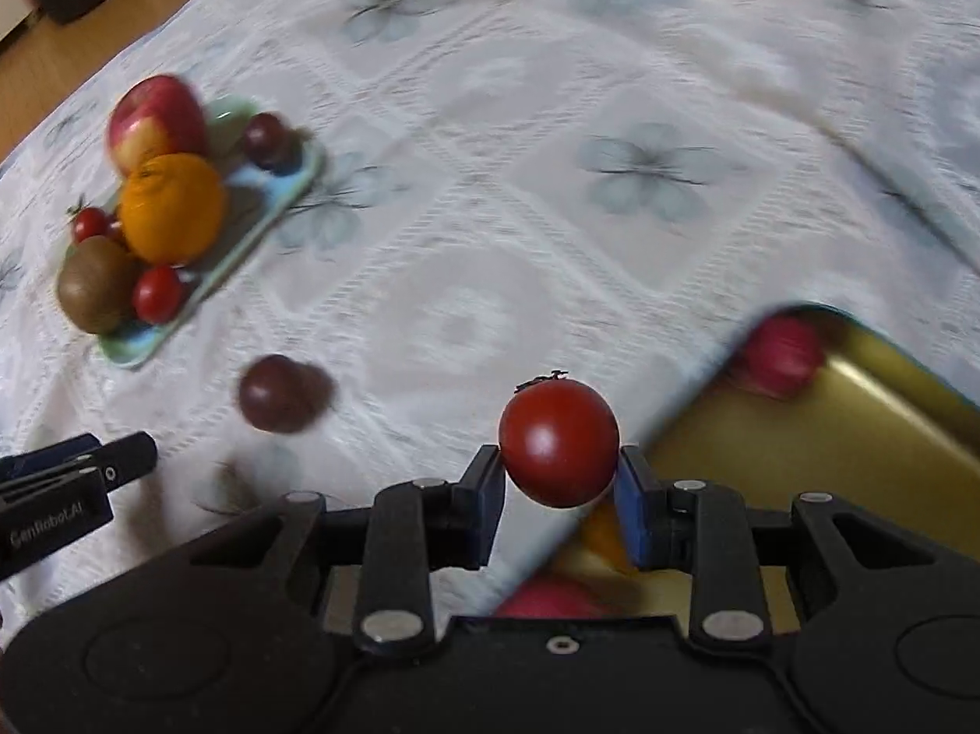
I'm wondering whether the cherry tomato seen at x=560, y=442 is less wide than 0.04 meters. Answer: Yes.
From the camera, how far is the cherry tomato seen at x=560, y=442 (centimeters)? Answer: Close to 13.1 centimeters.
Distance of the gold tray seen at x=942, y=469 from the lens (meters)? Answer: Estimated at 0.226 meters.
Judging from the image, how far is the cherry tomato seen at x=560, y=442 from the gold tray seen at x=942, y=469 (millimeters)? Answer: approx 207 millimeters
